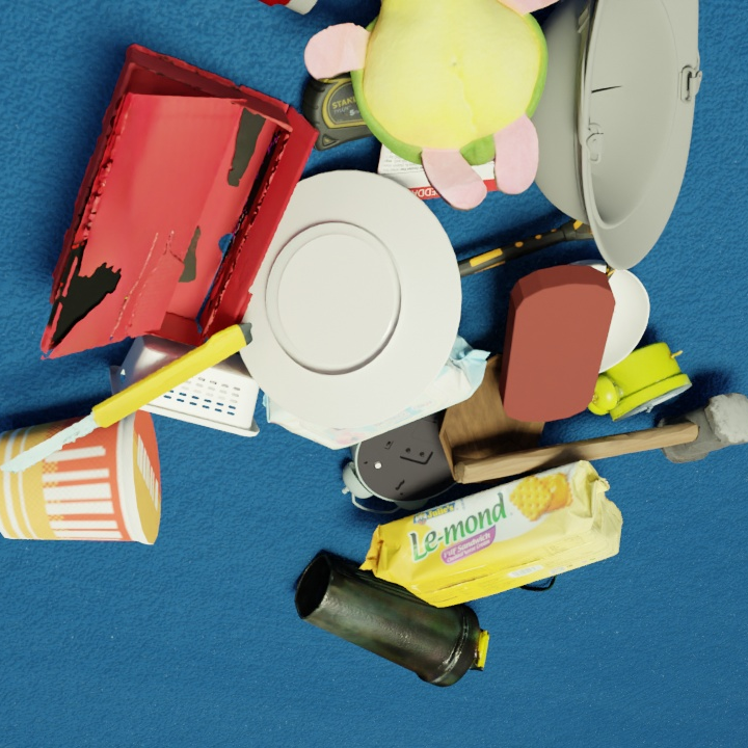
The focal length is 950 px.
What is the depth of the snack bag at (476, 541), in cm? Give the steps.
Edge pixels: (361, 568), (608, 485)
Actual size parallel to the image plane ≈ 25.7 cm
Size in pixels = √((608 - 361)² + (568 - 485)²) = 261 px
Distance from the camera = focal length · actual size / size in pixels = 950 · 25.7 / 261 = 93.5 cm
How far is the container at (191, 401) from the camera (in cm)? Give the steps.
Edge pixels: (111, 367), (257, 403)
Actual size parallel to the image plane ≈ 13.1 cm
Size in pixels = √((257 - 111)² + (403 - 367)²) = 150 px
Distance from the camera = focal length · actual size / size in pixels = 950 · 13.1 / 150 = 83.0 cm
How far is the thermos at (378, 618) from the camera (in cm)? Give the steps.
Edge pixels: (295, 585), (480, 658)
Actual size parallel to the image plane ≈ 21.6 cm
Size in pixels = √((480 - 295)² + (658 - 585)²) = 199 px
Distance from the camera = focal length · actual size / size in pixels = 950 · 21.6 / 199 = 103.1 cm
